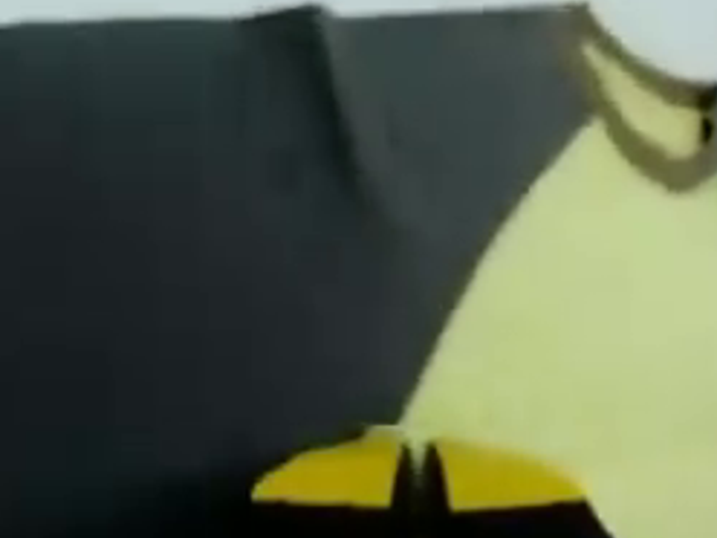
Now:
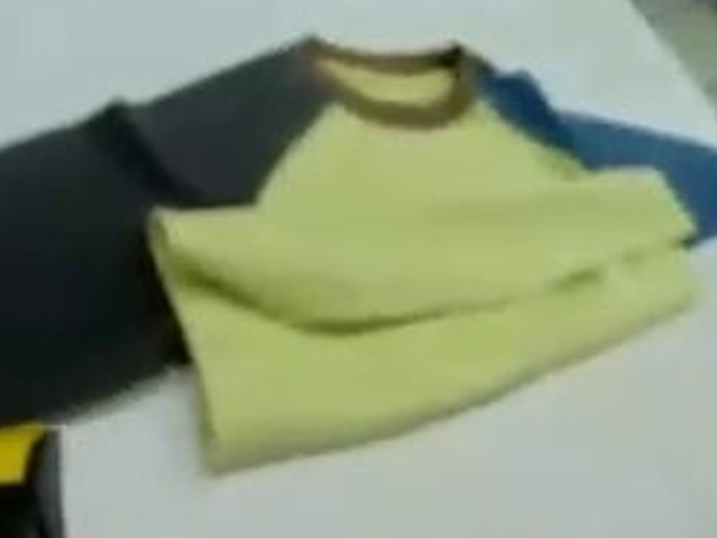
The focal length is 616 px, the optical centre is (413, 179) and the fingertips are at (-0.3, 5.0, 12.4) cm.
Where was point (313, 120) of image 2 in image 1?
[573, 132]
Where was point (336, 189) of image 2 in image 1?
[576, 240]
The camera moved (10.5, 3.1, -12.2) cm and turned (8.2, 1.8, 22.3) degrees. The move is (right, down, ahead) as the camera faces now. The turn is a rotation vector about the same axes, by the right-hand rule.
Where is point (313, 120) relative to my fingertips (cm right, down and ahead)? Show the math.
Match in image 1: (573, 132)
Lens distortion: small
Without the rotation = (573, 132) rotated by (-8.2, -1.8, -22.3) degrees = (539, 165)
Disparity in x = 539 - 313 = 226 px
Pixels from centre = 539 - 413 = 126 px
Depth = (focal length · move right - pixels from centre · move ahead) / disparity = (616 · 10.5 - 126 · (-12.2)) / 226 = (6468 - (-1537.2)) / 226 = 8005.2 / 226 = 35.4 cm
Right of the camera = (x - centre x) · depth / focal length = (313 - 413) · 35.4 / 616 = -5.7 cm
Down from the camera = (y - centre y) · depth / focal length = (120 - 179) · 35.4 / 616 = -3.4 cm
From the fingertips = (right, down, depth) - fingertips = (-5.7, -3.4, 35.4) - (-0.3, 5.0, 12.4) = (-5.4, -8.4, 23.0) cm
Between the fingers? no
